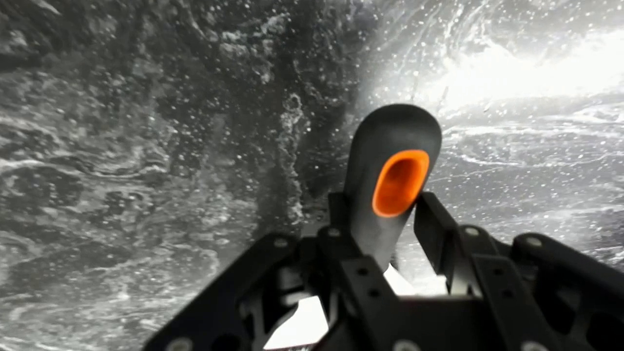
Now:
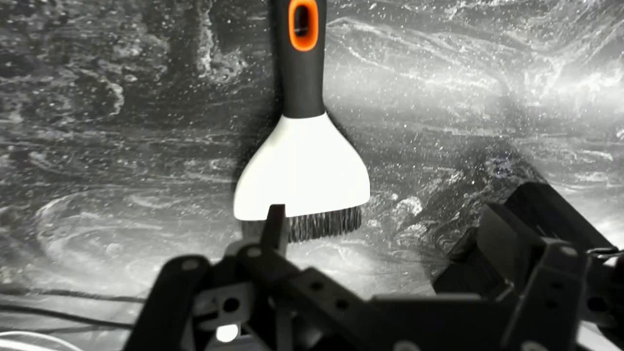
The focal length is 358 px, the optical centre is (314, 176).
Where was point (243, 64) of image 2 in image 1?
hidden
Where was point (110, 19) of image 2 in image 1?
[195, 197]
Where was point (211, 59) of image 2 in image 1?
[303, 205]
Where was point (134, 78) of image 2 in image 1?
[226, 241]
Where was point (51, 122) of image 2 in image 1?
[155, 293]
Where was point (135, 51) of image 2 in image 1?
[224, 218]
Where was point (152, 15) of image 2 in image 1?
[235, 183]
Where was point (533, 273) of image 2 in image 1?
on the gripper
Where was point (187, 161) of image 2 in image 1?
hidden
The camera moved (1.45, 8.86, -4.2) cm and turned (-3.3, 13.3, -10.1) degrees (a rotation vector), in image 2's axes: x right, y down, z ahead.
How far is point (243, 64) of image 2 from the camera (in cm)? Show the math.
Match in image 1: hidden, so can't triangulate
Depth: about 28.0 cm
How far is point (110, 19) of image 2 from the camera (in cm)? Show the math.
Match in image 1: (195, 197)
Lens distortion: small
Corrected for the turn = (195, 197) rotated by (3.3, -13.3, 10.1) degrees = (93, 146)
Parallax in y = 146 - 19 = 127 px
Pixels from centre = 146 - 176 = -30 px
Depth = (focal length * move down - pixels from centre * move ahead) / parallax = (358 * 8.86 - (-30) * (-4.2)) / 127 = (3171.88 - 126) / 127 = 3045.88 / 127 = 24.0 cm
